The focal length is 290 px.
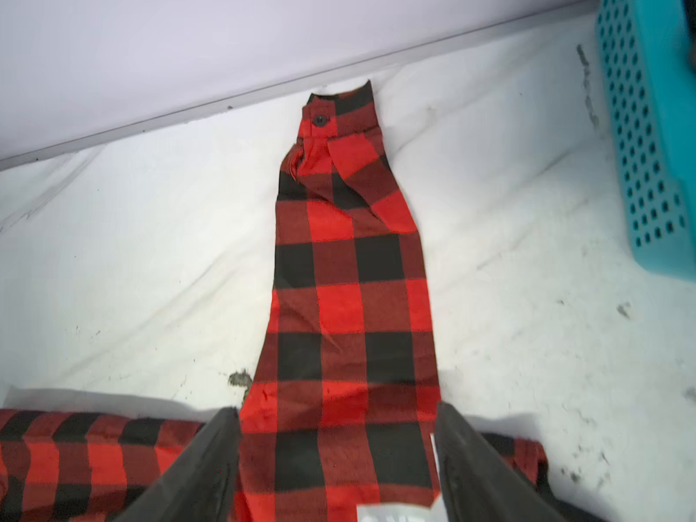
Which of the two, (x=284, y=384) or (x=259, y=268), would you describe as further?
(x=259, y=268)

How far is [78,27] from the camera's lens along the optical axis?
0.261 meters

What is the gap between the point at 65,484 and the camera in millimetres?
281

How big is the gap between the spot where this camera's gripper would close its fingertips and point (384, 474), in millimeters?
160

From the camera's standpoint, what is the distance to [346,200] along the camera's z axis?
265mm

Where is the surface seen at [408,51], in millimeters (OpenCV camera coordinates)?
(59, -195, 291)

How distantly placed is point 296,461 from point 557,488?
18.3 cm

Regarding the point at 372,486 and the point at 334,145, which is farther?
the point at 334,145

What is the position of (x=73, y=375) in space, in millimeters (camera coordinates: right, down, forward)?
(-313, 122, 320)

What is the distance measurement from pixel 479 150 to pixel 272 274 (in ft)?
0.699

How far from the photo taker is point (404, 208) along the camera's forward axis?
10.05 inches

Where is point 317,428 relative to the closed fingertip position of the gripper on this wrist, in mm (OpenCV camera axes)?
(-20, 77, 143)

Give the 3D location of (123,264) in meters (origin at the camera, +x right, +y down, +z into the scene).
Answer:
(-0.262, 0.004, 0.327)

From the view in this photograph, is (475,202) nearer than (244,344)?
Yes

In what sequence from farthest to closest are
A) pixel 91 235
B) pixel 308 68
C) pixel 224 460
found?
pixel 91 235 → pixel 308 68 → pixel 224 460

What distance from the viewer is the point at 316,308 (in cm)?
26.4

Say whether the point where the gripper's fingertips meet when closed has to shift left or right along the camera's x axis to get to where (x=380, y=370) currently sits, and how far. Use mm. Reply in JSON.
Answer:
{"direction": "right", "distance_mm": 32}

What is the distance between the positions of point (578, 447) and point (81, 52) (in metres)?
0.542

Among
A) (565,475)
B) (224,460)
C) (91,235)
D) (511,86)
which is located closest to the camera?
(224,460)

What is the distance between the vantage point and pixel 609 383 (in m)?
0.210

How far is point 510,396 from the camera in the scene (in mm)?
222

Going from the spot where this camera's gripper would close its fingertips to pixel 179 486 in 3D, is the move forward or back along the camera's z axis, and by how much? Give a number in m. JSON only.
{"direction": "back", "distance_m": 0.032}

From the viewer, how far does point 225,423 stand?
85 millimetres

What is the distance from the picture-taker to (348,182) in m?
0.267

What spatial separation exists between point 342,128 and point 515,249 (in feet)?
0.588

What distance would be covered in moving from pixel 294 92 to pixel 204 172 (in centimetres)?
13.0

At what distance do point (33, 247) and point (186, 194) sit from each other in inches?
9.75
